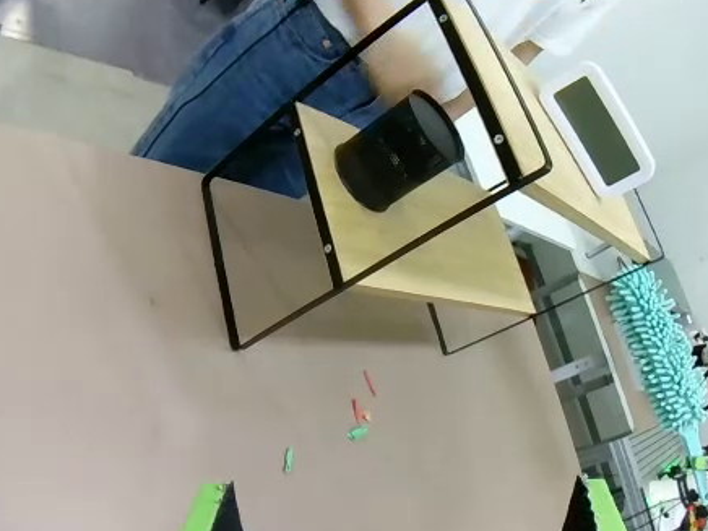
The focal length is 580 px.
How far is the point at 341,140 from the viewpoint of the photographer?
621 mm

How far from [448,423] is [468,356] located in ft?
0.556

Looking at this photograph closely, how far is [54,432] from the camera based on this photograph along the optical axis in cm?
42.4

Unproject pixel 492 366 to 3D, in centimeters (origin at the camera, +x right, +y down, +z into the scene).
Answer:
(25.4, 18.1, 103.8)

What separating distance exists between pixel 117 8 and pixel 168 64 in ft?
1.084

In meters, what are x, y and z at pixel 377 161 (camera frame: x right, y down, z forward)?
(0.023, -0.103, 0.574)

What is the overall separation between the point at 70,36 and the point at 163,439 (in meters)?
1.822

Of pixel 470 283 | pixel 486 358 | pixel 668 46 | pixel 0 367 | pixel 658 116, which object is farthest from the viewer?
pixel 658 116

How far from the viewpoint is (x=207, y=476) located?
51.3cm

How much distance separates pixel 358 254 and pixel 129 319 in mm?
230

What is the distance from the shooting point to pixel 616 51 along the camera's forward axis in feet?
8.702

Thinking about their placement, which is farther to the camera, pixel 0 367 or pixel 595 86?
pixel 595 86

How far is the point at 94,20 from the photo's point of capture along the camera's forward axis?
1939 millimetres

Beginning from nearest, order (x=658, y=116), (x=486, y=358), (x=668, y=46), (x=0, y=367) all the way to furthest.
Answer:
(x=0, y=367) < (x=486, y=358) < (x=668, y=46) < (x=658, y=116)

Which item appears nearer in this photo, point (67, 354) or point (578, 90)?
point (67, 354)

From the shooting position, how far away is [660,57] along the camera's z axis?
2.743 meters

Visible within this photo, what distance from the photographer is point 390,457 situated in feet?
2.361

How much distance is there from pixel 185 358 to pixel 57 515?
8.40 inches

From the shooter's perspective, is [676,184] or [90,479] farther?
[676,184]

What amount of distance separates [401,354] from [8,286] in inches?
21.78

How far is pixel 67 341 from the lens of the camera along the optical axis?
47.6cm

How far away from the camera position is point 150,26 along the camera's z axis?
2171 mm

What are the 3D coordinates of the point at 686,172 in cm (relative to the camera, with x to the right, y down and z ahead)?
(227.4, -70.6, 358.8)
